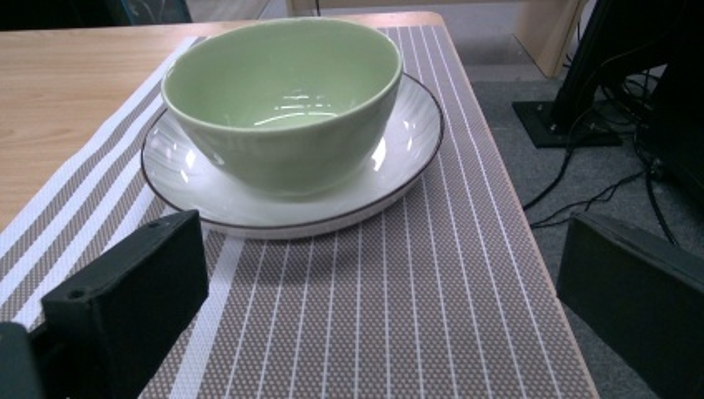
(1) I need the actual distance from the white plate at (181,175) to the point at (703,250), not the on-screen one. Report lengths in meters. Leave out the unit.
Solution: 1.271
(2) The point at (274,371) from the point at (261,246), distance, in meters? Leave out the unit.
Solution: 0.068
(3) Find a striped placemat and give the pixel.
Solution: (374,316)
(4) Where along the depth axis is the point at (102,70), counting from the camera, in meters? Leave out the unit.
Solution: 0.375
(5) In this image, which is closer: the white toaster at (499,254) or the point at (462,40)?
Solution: White toaster not visible.
